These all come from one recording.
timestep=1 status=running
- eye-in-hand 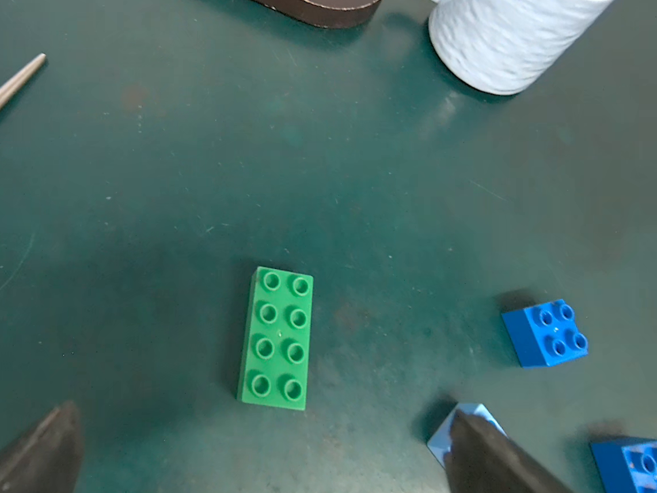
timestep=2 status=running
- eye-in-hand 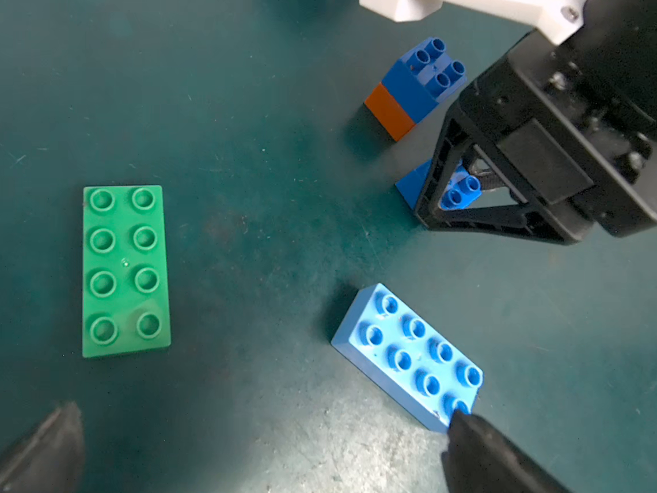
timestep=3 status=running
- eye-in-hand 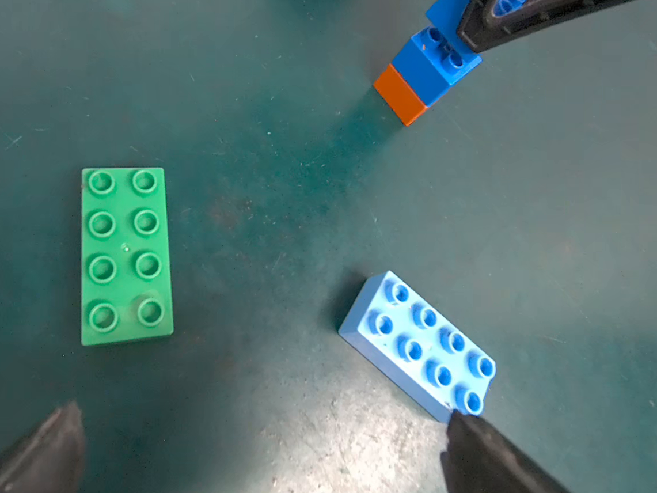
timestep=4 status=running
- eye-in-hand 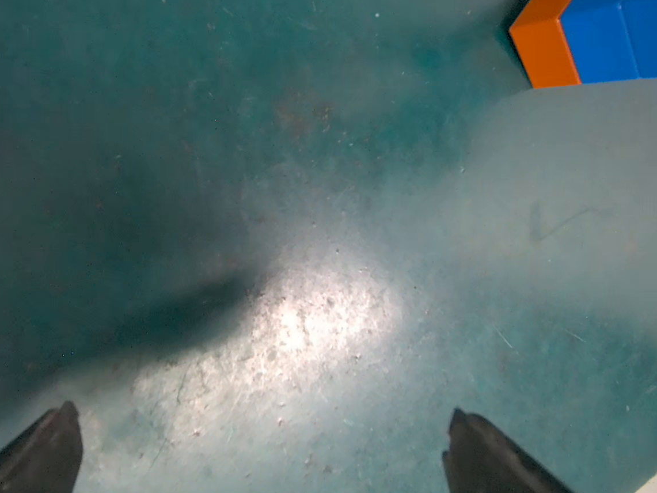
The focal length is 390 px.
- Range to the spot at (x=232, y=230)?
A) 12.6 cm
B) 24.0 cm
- A
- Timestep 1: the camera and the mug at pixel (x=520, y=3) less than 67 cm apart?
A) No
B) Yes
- B
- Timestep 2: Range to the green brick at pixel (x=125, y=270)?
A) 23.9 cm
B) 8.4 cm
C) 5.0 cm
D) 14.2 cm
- D
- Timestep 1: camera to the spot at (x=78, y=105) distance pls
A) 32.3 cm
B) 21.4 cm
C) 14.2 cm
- B
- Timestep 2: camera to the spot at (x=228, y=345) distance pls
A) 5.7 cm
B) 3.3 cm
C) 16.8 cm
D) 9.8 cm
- C
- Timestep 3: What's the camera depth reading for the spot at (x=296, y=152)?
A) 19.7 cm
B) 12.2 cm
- A
